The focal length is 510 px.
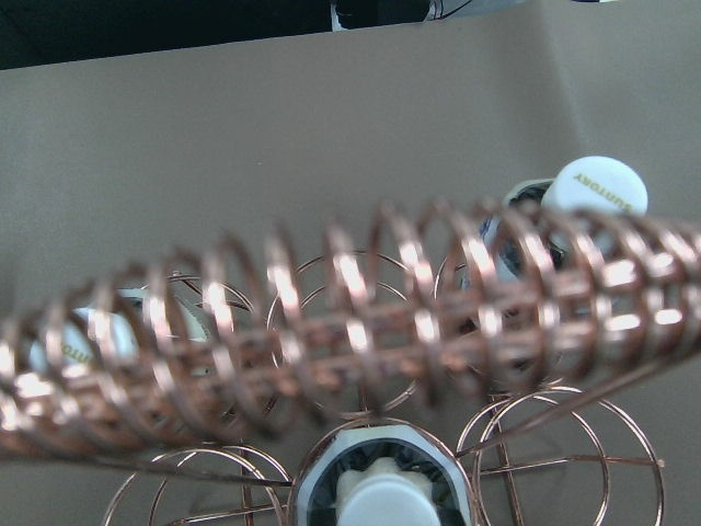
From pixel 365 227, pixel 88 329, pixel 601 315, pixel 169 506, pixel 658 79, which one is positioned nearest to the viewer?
pixel 601 315

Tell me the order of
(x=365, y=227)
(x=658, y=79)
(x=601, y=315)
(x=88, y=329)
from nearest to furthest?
(x=601, y=315)
(x=88, y=329)
(x=365, y=227)
(x=658, y=79)

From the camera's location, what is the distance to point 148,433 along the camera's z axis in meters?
0.133

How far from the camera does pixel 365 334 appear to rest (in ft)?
0.413

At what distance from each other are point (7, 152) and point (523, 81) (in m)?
0.444

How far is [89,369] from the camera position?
0.447ft

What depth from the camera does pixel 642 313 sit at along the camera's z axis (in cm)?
13.2

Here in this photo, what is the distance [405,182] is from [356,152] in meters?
0.048

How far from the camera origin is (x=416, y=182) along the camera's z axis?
409mm

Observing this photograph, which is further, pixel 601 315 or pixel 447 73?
pixel 447 73

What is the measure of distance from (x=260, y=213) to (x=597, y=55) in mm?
322

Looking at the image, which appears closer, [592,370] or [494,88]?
[592,370]

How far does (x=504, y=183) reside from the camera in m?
0.406

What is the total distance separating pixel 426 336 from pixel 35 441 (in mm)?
105

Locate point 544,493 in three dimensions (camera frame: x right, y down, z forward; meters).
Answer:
(0.127, 0.149, 0.332)

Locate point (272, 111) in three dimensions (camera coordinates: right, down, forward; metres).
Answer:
(-0.067, -0.132, 0.435)

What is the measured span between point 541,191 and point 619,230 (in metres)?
0.063

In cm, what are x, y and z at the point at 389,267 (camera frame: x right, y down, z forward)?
(2.9, 0.1, 38.6)

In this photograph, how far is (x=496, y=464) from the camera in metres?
0.339

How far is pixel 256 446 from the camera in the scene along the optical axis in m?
0.348

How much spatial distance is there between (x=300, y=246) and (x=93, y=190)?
0.588 ft

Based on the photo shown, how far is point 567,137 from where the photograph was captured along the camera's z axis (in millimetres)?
417

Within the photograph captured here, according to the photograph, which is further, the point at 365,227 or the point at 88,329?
the point at 365,227
